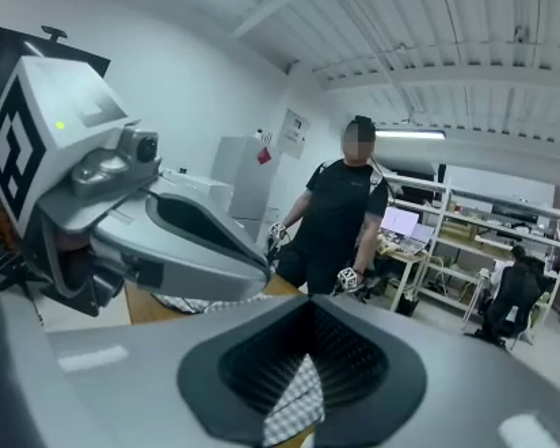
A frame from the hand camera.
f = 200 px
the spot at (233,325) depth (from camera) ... 8 cm.
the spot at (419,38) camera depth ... 176 cm.
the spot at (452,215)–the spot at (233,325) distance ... 394 cm.
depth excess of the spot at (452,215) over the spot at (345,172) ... 138 cm.
